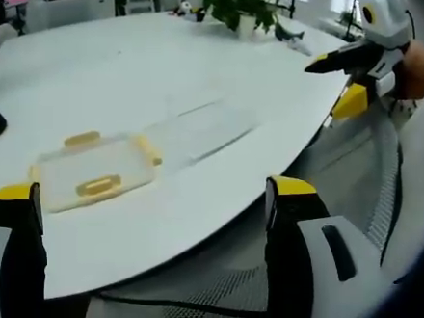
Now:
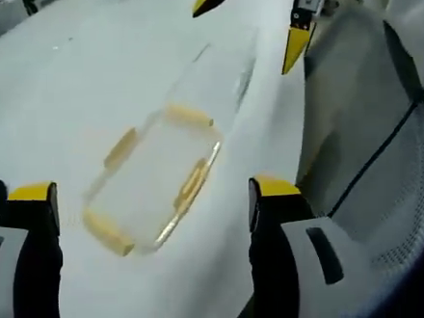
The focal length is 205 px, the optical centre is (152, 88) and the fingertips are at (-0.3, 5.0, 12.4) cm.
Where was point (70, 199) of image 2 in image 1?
[33, 153]
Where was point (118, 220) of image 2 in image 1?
[46, 180]
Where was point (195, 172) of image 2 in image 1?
[105, 180]
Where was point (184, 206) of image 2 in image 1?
[85, 198]
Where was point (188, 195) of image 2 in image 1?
[93, 193]
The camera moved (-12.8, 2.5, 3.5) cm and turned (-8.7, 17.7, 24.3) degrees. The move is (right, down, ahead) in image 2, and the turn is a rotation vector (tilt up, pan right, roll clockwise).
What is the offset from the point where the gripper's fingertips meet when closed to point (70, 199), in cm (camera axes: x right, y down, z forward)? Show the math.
In image 1: (33, 153)
Lens distortion: too large to triangulate
Depth by eye: about 21.6 cm
Right of the camera: about -10.3 cm
Down from the camera: about 14.0 cm
From the fingertips = (right, down, depth) - fingertips = (-10.3, 14.0, 21.6) - (-0.3, 5.0, 12.4) = (-10.0, 9.0, 9.2) cm
Would closing now pinch that exact spot? no
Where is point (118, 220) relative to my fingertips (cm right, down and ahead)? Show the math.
In image 1: (46, 180)
Lens distortion: too large to triangulate
Depth by eye: about 19.3 cm
Right of the camera: about -3.8 cm
Down from the camera: about 14.7 cm
From the fingertips = (right, down, depth) - fingertips = (-3.8, 14.7, 19.3) - (-0.3, 5.0, 12.4) = (-3.5, 9.7, 6.9) cm
Would closing now pinch that exact spot? no
